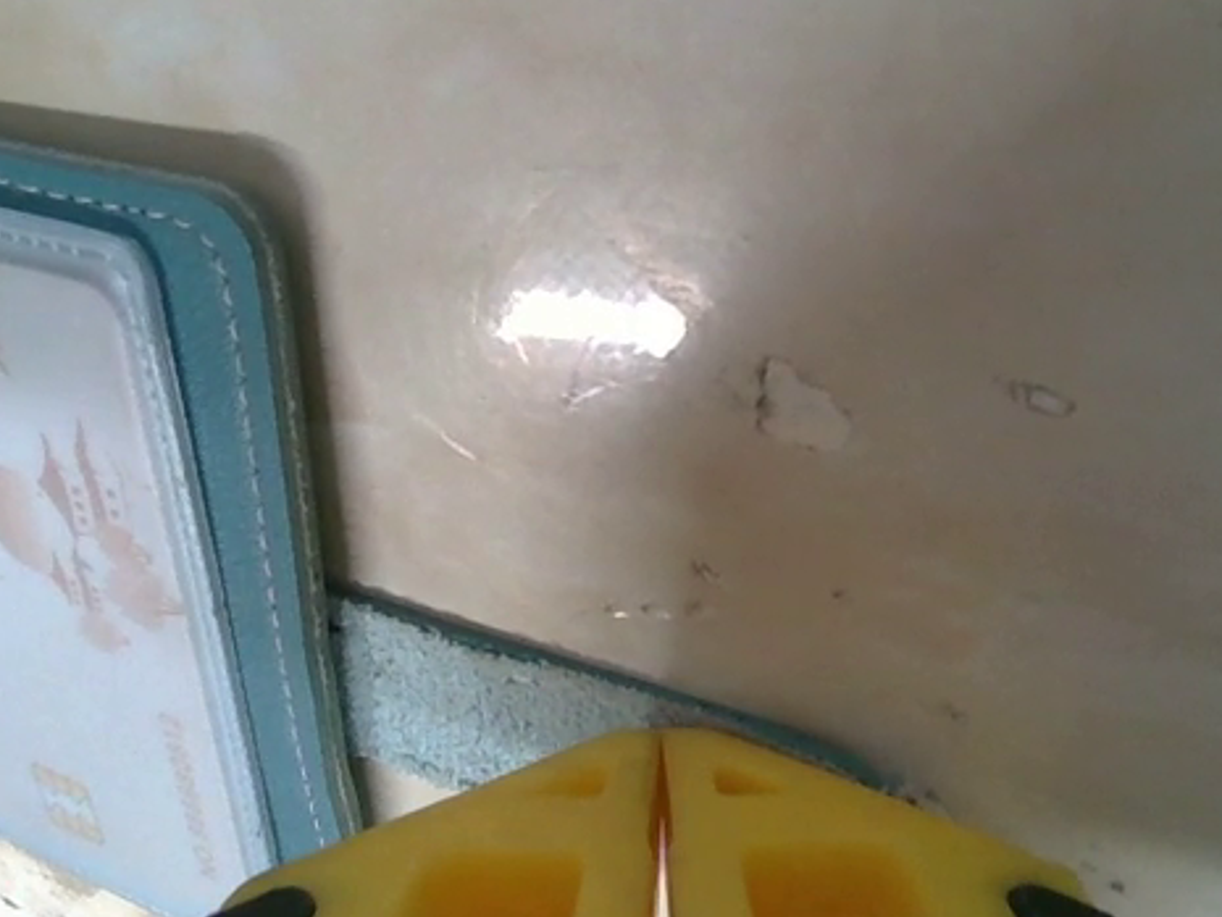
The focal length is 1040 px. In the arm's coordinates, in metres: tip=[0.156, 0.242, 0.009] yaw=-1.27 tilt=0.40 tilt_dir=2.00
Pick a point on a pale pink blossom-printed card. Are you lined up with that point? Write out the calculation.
Pale pink blossom-printed card: pixel (6, 495)
Where the gripper would land: (673, 759)
Error right in the picture: about -0.066 m
Error up in the picture: about 0.019 m
Picture right, in the arm's axes = (cos(yaw), sin(yaw)) = (cos(-1.27), sin(-1.27)) = (0.296, -0.955)
Picture up, in the arm's axes = (-sin(yaw), cos(yaw)) = (0.955, 0.296)
Move = error right * picture right + error up * picture up = -0.066 * (0.296, -0.955) + 0.019 * (0.955, 0.296) = (-0.001, 0.069) m
New position = tip + move = (0.156, 0.242) + (-0.001, 0.069) = (0.155, 0.311) m
Distance to move = sqrt((-0.001)^2 + 0.069^2) = 0.069 m
Lined up (within 0.02 m)? 0.069 >= 0.02, so no
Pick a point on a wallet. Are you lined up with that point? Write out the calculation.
Wallet: pixel (69, 613)
Where the gripper would land: (673, 759)
Error right in the picture: about -0.064 m
Error up in the picture: about 0.004 m
Picture right, in the arm's axes = (cos(yaw), sin(yaw)) = (cos(-1.27), sin(-1.27)) = (0.296, -0.955)
Picture up, in the arm's axes = (-sin(yaw), cos(yaw)) = (0.955, 0.296)
Move = error right * picture right + error up * picture up = -0.064 * (0.296, -0.955) + 0.004 * (0.955, 0.296) = (-0.015, 0.062) m
New position = tip + move = (0.156, 0.242) + (-0.015, 0.062) = (0.141, 0.304) m
Distance to move = sqrt((-0.015)^2 + 0.062^2) = 0.064 m
Lined up (within 0.02 m)? 0.064 >= 0.02, so no
